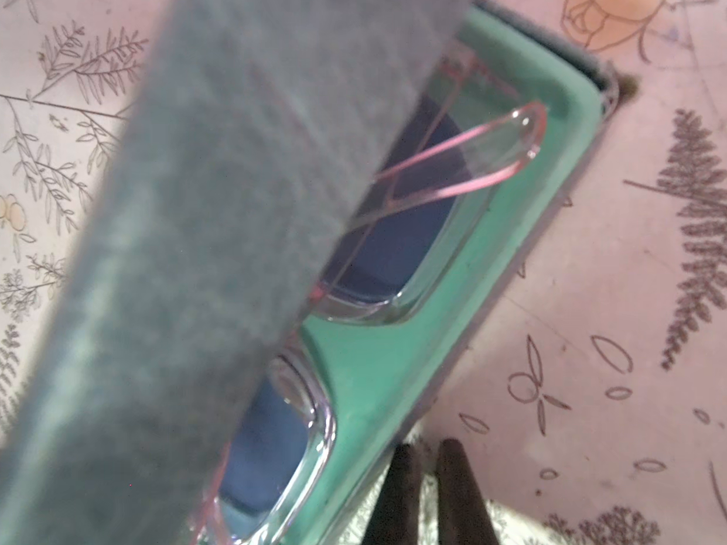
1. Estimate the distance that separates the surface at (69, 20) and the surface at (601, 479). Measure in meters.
It comes to 0.207 m.
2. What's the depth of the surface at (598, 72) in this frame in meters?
It's roughly 0.076 m from the lens.
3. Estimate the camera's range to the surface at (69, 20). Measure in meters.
About 0.146 m.
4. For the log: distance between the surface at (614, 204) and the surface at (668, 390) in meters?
That's roughly 0.040 m.
